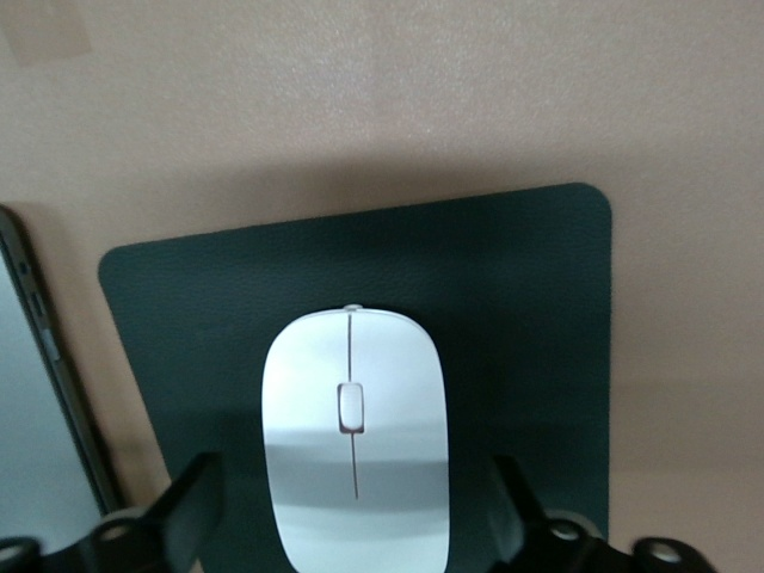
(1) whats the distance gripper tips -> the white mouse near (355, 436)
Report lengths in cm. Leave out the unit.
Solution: 2.2
